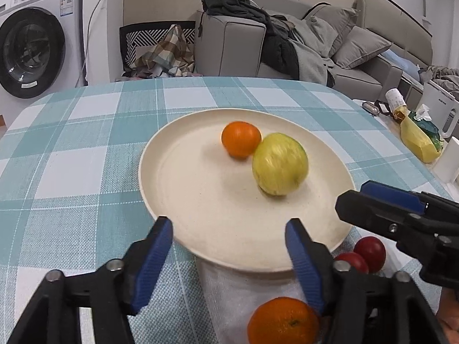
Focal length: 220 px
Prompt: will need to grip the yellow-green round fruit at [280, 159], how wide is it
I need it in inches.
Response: Something like 1.9 in.

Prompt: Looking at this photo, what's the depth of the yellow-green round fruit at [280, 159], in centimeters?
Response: Roughly 17.2 cm from the viewpoint.

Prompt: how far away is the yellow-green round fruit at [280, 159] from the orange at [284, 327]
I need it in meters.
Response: It comes to 0.121 m.

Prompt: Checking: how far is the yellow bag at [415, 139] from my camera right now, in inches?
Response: Approximately 18.8 in.

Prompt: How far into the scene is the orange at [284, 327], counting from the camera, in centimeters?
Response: It's roughly 9.0 cm from the lens.

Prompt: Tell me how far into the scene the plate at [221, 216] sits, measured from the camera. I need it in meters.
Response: I'd estimate 0.175 m.

